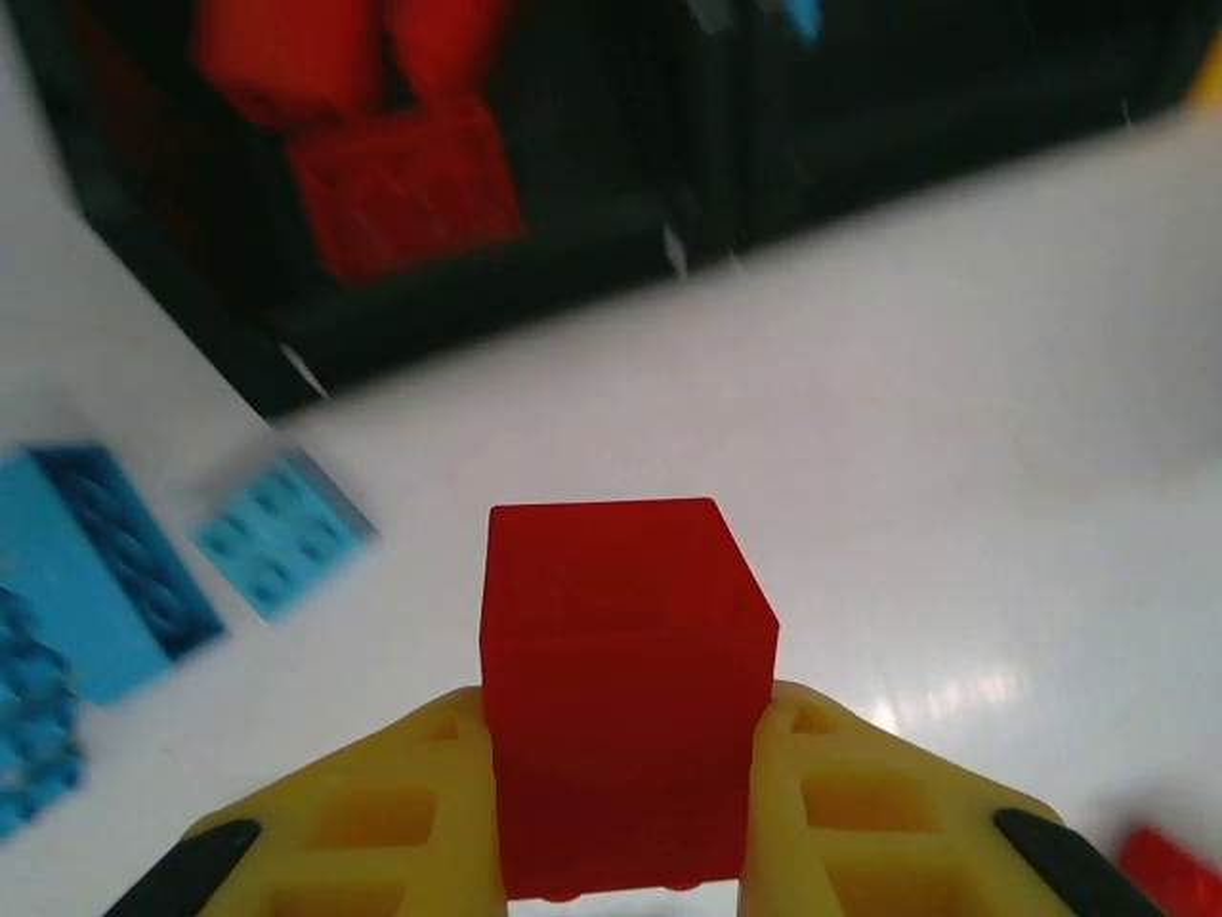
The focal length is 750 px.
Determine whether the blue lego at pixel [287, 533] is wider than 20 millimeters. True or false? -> True
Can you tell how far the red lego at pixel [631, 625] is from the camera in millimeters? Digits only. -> 81
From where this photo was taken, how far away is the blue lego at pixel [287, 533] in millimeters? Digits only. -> 188
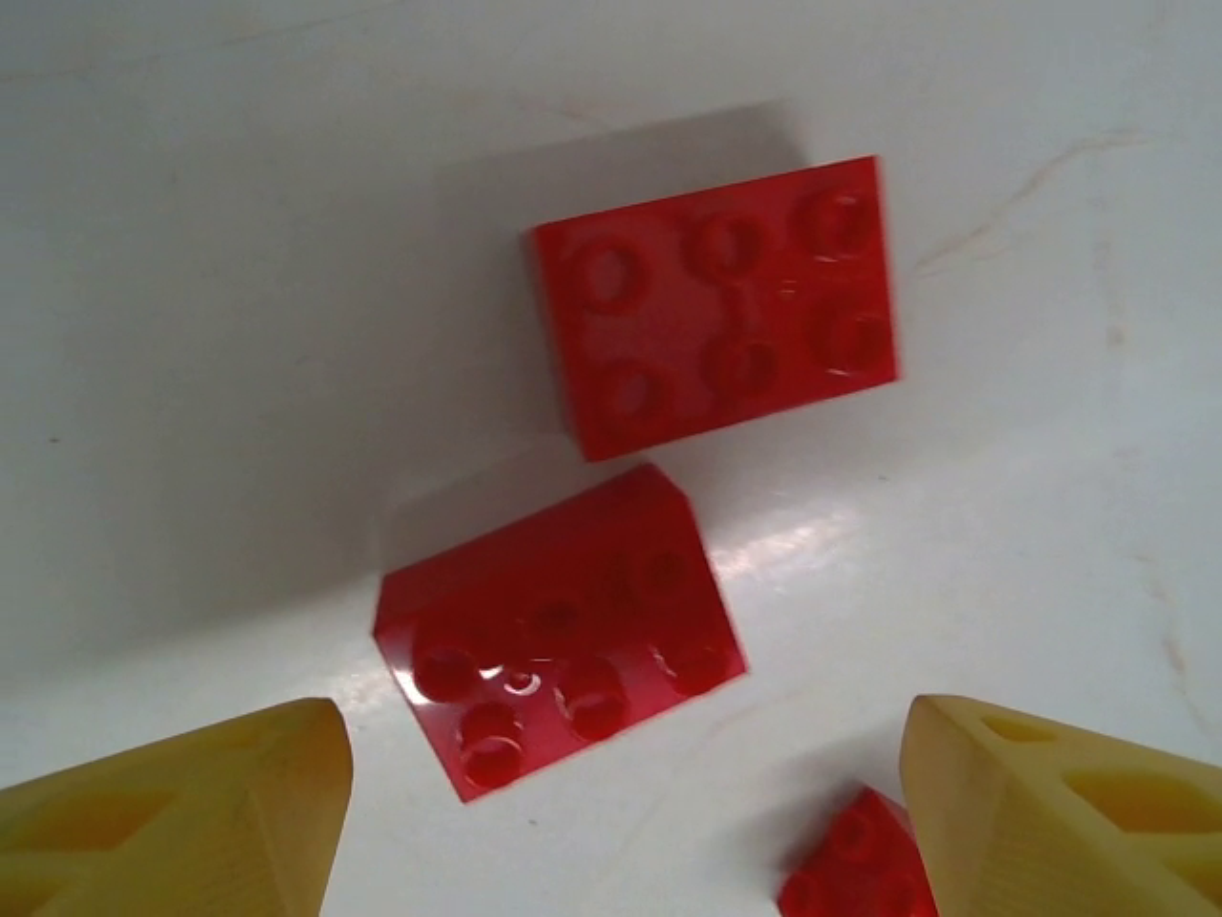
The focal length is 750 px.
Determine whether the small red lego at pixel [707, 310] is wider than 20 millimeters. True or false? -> True
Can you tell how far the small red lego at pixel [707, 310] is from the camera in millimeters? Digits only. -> 99
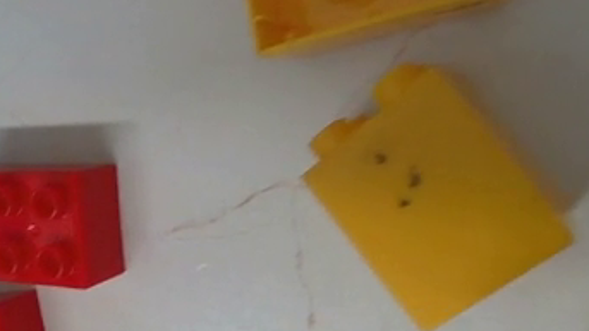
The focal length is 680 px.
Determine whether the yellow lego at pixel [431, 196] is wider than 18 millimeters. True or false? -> True
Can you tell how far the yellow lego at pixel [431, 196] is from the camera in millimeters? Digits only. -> 121
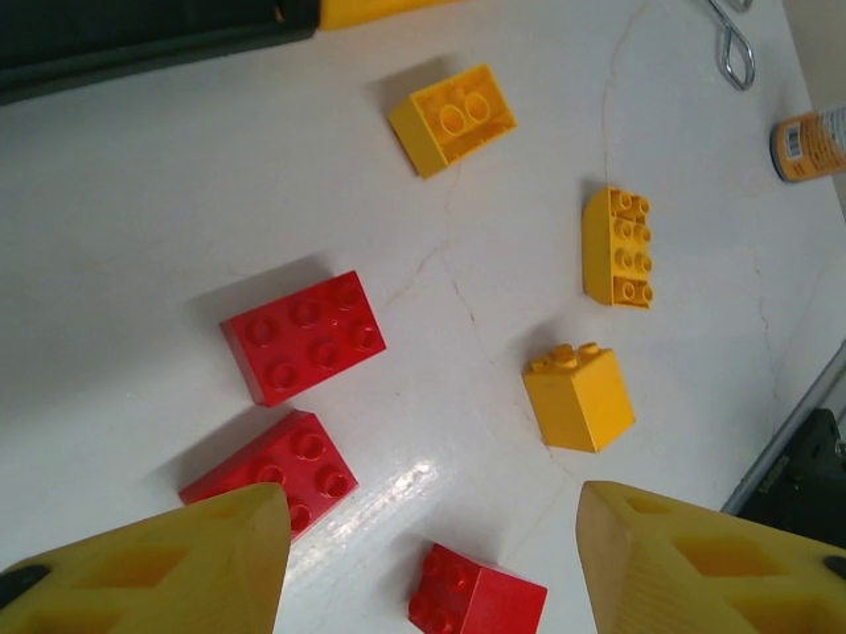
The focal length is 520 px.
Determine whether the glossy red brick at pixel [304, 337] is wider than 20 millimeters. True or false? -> True
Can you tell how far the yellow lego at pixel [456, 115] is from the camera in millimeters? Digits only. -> 219
